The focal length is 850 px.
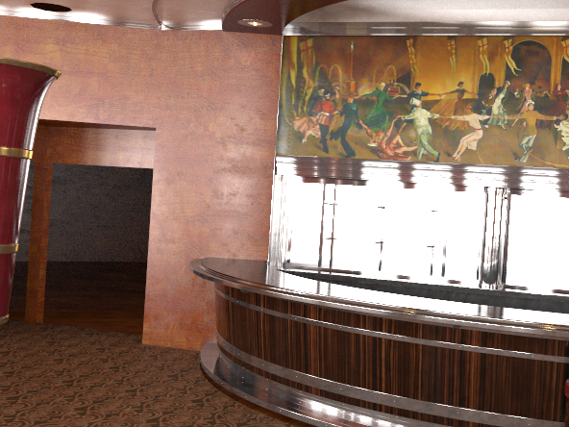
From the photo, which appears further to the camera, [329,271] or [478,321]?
[329,271]

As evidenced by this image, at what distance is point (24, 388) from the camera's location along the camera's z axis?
737 centimetres

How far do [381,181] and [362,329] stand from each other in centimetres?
323

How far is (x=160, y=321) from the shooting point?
381 inches

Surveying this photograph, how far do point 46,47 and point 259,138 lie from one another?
2561 millimetres

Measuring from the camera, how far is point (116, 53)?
9.66m

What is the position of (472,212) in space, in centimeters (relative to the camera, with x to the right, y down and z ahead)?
(198, -2, 891)

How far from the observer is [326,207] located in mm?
9504

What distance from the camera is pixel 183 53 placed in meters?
9.60

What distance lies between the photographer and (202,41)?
9.52m

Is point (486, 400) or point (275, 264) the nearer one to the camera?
point (486, 400)

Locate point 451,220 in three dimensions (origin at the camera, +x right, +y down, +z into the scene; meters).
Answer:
(1.78, 0.08, 8.99)

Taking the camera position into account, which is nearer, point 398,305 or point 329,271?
point 398,305

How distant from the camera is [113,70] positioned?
966 cm

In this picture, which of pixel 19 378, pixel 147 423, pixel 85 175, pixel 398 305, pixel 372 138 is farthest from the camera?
pixel 85 175

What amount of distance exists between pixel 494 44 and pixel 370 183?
197 centimetres

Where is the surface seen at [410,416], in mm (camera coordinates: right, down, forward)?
(910, 1461, 6102)

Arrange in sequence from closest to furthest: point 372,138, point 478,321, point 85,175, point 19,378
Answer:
point 478,321
point 19,378
point 372,138
point 85,175

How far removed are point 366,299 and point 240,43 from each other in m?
4.20

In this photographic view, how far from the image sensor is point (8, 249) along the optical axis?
6.72ft

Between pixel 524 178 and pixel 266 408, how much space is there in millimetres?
3573

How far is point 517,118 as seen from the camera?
8.55m

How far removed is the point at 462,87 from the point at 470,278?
201 centimetres
